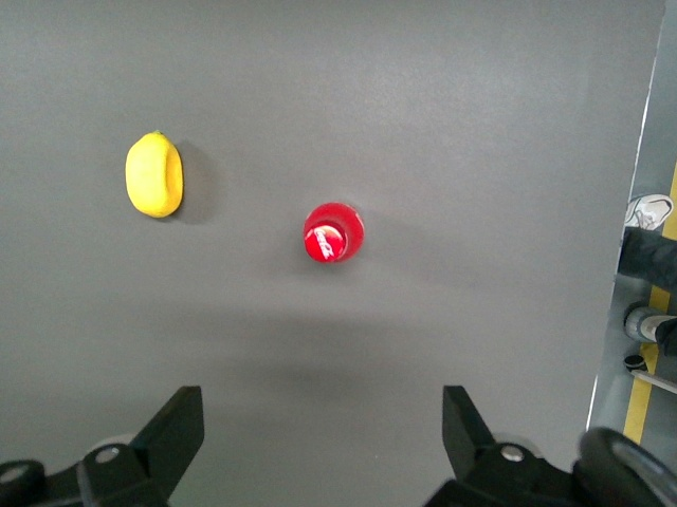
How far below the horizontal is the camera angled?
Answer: About 81 deg.
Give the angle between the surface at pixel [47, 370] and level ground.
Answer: About 0 deg.
